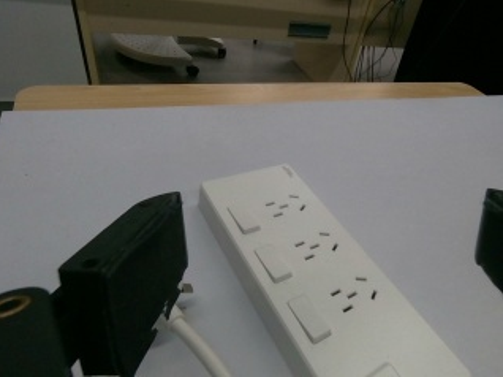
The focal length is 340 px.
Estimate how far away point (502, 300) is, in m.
0.28
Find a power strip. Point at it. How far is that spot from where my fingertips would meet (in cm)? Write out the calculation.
Where the fingertips would meet: pixel (323, 209), depth ≈ 11.4 cm
Power strip: pixel (315, 274), depth ≈ 23.2 cm
Forward = object depth − fingertip depth = 23.2 − 11.4 = 11.8 cm
Right of the fingertips ≈ 0.5 cm
Down from the fingertips ≈ 5.2 cm
Distance = √(forward² + right² + down²) = √(11.8² + 0.5² + 5.2²) = 12.9 cm
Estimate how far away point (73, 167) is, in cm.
29.6
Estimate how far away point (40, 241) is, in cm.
23.6
